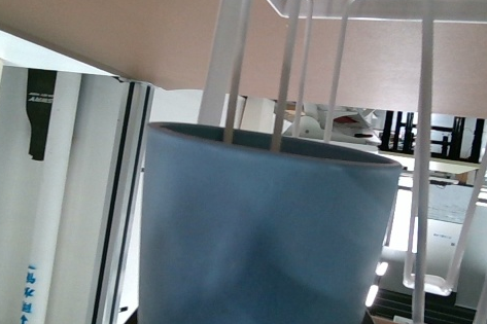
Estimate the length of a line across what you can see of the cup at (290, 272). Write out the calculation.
Real size ~ 6.2 cm
Edge pixels: (140, 263), (372, 278)
Size in pixels = sqrt((372 - 140)**2 + (278 - 263)**2) = 232 px
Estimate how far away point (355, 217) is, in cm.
9.3
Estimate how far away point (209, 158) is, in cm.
8.7
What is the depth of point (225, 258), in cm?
9.0
